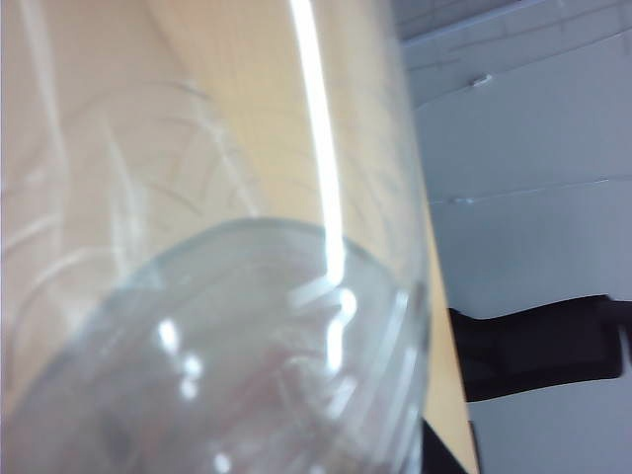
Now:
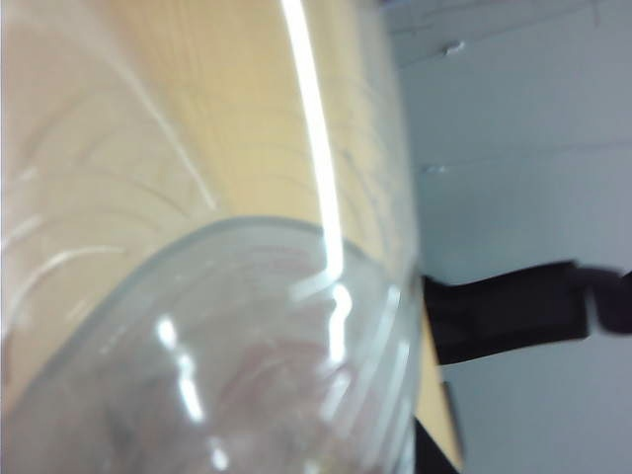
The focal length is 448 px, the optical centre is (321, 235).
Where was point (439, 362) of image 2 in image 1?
[467, 400]
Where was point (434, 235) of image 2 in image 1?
[460, 267]
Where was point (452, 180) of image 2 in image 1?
[478, 211]
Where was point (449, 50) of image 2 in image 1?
[476, 83]
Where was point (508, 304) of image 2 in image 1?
[537, 340]
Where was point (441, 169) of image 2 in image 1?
[468, 201]
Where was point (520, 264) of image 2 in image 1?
[549, 298]
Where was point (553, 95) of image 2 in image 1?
[582, 128]
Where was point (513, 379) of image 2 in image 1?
[542, 420]
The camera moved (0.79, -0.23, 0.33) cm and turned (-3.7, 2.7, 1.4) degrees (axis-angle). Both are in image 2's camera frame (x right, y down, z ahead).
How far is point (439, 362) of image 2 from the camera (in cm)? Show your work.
In image 1: (467, 400)
Lens distortion: small
With the camera's turn undone = (467, 400) rotated by (3.7, -2.7, -1.4) degrees = (445, 363)
Disparity in x = 445 - 439 = 6 px, too small to triangulate
Depth ~ 118.1 cm
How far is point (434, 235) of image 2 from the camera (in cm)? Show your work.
In image 1: (460, 267)
Lens distortion: small
With the camera's turn undone = (460, 267) rotated by (3.7, -2.7, -1.4) degrees = (437, 235)
Disparity in x = 437 - 434 = 3 px, too small to triangulate
Depth ~ 172.5 cm
